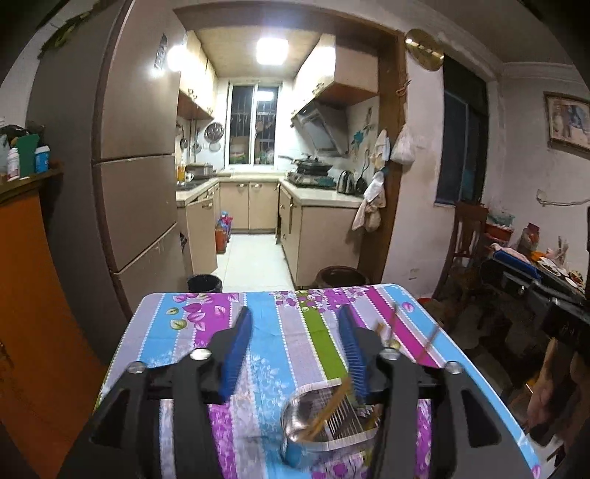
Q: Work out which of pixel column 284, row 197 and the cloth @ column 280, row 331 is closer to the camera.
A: The cloth @ column 280, row 331 is nearer the lens.
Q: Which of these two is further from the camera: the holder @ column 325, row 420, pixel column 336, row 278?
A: It would be pixel column 336, row 278.
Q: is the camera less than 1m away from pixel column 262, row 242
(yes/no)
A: no
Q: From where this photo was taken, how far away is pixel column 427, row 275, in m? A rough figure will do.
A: About 1.68m from the camera.
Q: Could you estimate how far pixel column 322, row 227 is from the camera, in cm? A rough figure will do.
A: 164cm or so.
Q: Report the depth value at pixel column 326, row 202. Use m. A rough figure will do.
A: 1.57m or so.
